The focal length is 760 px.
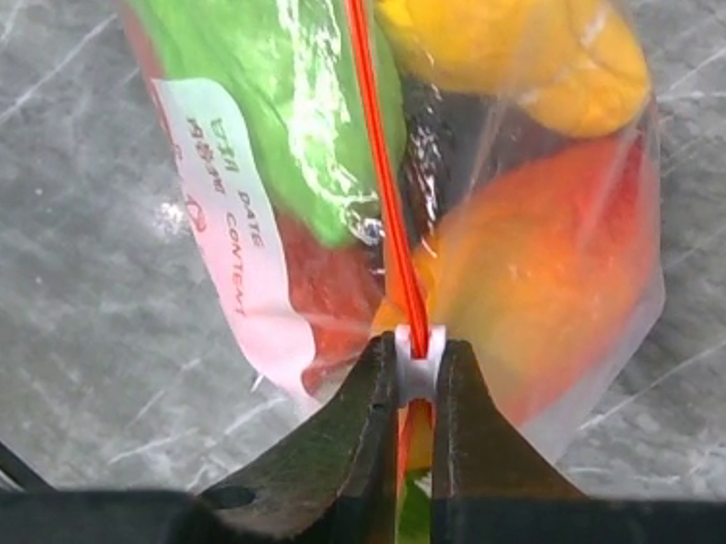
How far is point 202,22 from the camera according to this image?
0.163 meters

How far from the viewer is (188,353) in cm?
37.9

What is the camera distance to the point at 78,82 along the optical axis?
0.394 meters

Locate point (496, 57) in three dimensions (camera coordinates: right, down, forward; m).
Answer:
(0.029, -0.047, 0.165)

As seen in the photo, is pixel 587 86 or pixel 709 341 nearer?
pixel 587 86

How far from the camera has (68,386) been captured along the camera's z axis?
399 mm

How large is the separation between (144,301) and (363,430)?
1.008 ft

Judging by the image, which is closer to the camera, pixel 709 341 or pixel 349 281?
pixel 349 281

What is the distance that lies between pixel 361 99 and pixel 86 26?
0.965 ft

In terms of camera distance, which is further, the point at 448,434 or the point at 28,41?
the point at 28,41

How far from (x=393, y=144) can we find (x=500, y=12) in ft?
0.132

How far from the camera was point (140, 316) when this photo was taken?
0.386 metres

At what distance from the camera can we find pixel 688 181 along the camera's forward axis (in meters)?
0.308

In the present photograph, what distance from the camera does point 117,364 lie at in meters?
0.391

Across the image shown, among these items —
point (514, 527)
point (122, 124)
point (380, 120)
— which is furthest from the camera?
point (122, 124)

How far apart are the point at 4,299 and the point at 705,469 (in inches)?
13.73

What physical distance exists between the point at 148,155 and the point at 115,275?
6.1 cm

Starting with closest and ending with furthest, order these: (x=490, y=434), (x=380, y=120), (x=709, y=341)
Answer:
(x=490, y=434) < (x=380, y=120) < (x=709, y=341)

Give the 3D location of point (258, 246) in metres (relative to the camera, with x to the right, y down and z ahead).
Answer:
(-0.023, -0.006, 0.171)

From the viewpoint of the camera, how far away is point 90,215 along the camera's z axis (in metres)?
0.394

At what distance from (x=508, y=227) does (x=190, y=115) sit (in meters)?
0.074

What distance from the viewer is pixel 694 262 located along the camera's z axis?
0.308 metres

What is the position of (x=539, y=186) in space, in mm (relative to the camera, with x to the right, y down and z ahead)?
(41, -20, 173)
